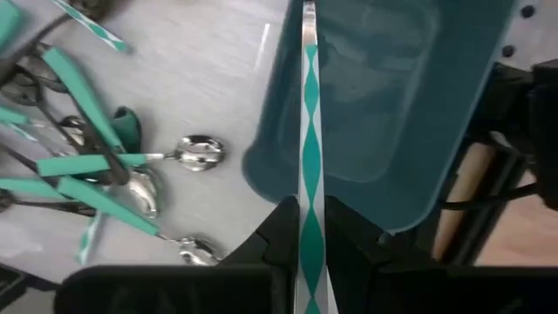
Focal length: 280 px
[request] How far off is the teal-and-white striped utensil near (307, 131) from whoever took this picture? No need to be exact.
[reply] Roughly 4in
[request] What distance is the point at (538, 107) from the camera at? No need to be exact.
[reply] Roughly 6in
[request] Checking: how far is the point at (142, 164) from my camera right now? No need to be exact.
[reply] Roughly 12in
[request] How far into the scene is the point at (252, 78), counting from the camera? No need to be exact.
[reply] Roughly 11in
